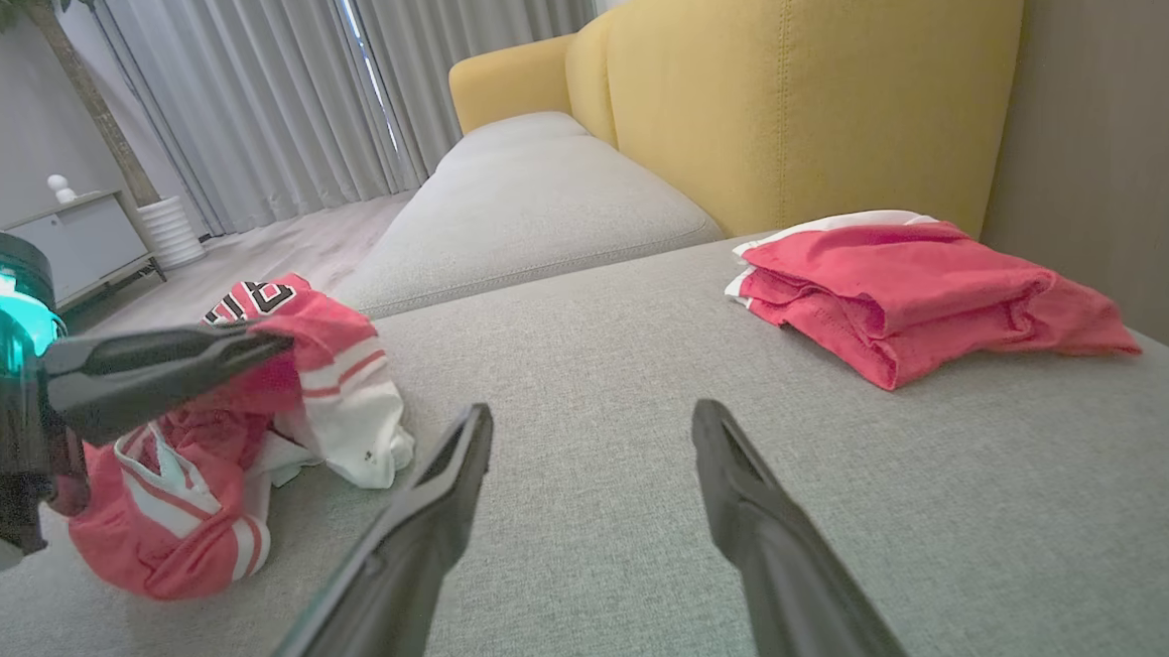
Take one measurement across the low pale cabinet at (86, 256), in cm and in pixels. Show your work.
Actual size ≈ 38.0 cm
Endpoints: (64, 203), (99, 288)
Apparent size = √((99 − 64)² + (288 − 203)²) = 92 px
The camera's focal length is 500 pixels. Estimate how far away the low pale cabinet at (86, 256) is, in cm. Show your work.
Distance from the camera = focal length × actual size / apparent size = 500 × 38.0 / 92 = 206.5 cm
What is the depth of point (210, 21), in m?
2.836
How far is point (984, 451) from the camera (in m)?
0.207
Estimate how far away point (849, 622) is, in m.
0.060
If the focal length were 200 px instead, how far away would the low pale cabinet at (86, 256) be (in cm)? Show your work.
Distance from the camera = focal length × actual size / apparent size = 200 × 38.0 / 92 = 82.6 cm
